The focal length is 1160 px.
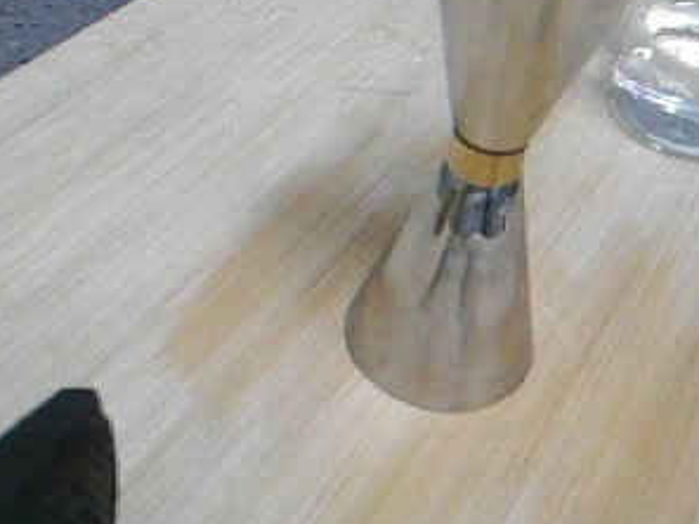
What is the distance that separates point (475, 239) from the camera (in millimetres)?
223

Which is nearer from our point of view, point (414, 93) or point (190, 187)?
point (190, 187)

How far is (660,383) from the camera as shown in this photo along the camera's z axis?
0.253 metres

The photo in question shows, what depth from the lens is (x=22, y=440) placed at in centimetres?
10.4

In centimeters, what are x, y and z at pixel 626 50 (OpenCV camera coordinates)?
(7.6, -5.8, 31.1)

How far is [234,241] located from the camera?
26.5 centimetres

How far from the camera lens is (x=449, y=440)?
9.21 inches

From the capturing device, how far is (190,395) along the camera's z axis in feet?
0.764

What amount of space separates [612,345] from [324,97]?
0.103 m

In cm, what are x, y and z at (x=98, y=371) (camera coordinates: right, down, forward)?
(-4.8, 2.1, 23.4)

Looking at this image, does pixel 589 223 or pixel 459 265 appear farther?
pixel 589 223

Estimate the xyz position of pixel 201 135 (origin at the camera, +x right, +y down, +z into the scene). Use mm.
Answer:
(-36, -31, 290)

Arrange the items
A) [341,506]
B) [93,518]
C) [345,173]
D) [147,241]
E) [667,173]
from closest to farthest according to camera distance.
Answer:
[93,518], [341,506], [147,241], [345,173], [667,173]

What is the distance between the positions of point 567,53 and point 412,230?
6.2 cm

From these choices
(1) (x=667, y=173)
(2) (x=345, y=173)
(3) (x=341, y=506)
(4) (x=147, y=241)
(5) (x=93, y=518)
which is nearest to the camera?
(5) (x=93, y=518)

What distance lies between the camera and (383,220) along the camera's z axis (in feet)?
0.909

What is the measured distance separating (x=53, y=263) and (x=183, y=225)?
0.096 ft

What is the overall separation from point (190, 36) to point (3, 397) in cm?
12.7

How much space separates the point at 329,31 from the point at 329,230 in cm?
8.2

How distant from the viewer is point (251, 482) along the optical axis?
0.725 ft

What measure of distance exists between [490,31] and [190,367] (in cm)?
9.7

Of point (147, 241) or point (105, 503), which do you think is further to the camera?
point (147, 241)

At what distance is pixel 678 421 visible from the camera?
246 mm
